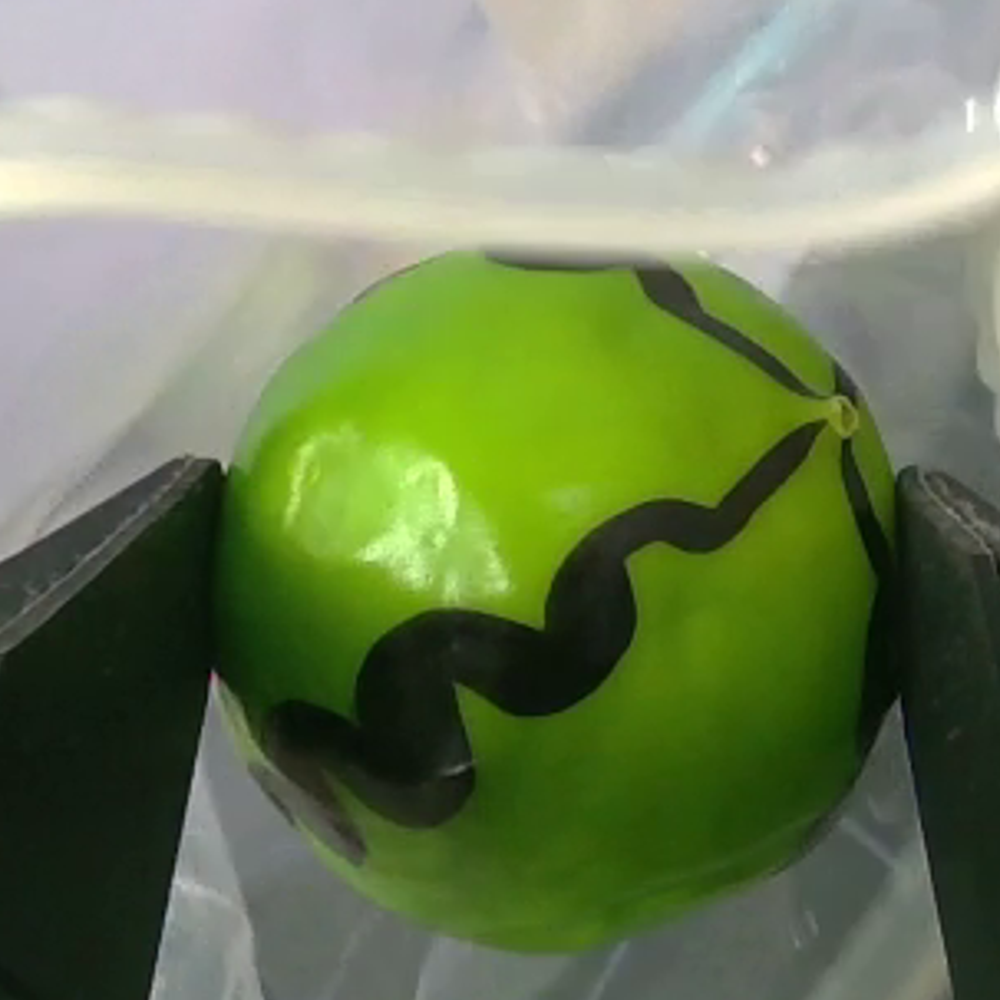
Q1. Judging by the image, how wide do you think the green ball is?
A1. 68 millimetres.

